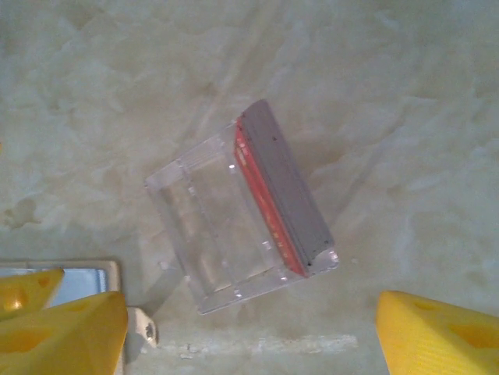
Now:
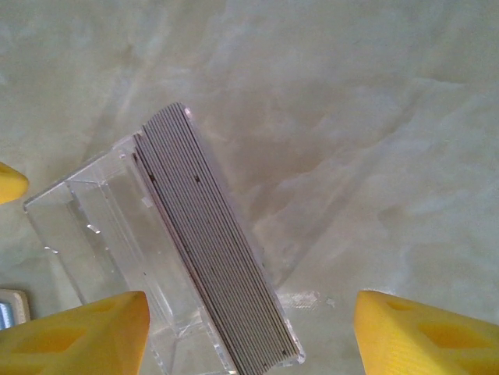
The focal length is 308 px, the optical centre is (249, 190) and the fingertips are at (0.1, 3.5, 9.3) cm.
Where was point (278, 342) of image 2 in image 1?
[323, 235]
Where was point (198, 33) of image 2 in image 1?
[256, 73]
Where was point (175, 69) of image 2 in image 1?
[240, 96]
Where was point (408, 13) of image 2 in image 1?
[396, 56]
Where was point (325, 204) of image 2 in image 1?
[347, 185]
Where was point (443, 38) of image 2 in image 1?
[421, 71]
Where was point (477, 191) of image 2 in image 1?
[456, 171]
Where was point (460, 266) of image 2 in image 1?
[451, 228]
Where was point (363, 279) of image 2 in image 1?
[379, 241]
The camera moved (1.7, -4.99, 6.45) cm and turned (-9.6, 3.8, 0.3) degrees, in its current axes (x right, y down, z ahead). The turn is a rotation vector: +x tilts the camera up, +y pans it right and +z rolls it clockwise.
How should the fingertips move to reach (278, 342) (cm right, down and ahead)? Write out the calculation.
In image 1: (323, 235)
Lens distortion: small
Without the rotation = (323, 235) rotated by (9.6, -3.8, -0.3) degrees = (301, 182)
Parallax in y = 182 - 342 = -160 px
Pixels from centre = 182 - 190 = -8 px
Depth = (focal length × move down - pixels from centre × move ahead) / parallax = (308 × (-4.99) - (-8) × 6.45) / (-160) = (-1536.92 - (-51.6)) / (-160) = -1485.32 / (-160) = 9.3 cm
Right of the camera = (x - centre x) × depth / focal length = (278 - 249) × 9.3 / 308 = 0.9 cm
Down from the camera = (y - centre y) × depth / focal length = (342 - 190) × 9.3 / 308 = 4.6 cm
From the fingertips = (right, down, depth) - fingertips = (0.9, 4.6, 9.3) - (0.1, 3.5, 9.3) = (0.8, 1.1, 0.0) cm
Would the fingertips close on that exact spot? yes
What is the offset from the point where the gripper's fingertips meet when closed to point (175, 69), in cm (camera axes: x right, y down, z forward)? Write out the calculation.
In image 1: (240, 96)
Lens distortion: small
Without the rotation = (240, 96) rotated by (9.6, -3.8, -0.3) degrees = (217, 35)
Parallax in x = 217 - 175 = 42 px
Pixels from centre = 217 - 249 = -32 px
Depth = (focal length × move right - pixels from centre × move ahead) / parallax = (308 × 1.7 - (-32) × 6.45) / 42 = (523.6 - (-206.4)) / 42 = 730 / 42 = 17.4 cm
Right of the camera = (x - centre x) × depth / focal length = (175 - 249) × 17.4 / 308 = -4.2 cm
Down from the camera = (y - centre y) × depth / focal length = (69 - 190) × 17.4 / 308 = -6.8 cm
From the fingertips = (right, down, depth) - fingertips = (-4.2, -6.8, 17.4) - (0.1, 3.5, 9.3) = (-4.3, -10.3, 8.1) cm
Would the fingertips close on that exact spot? no
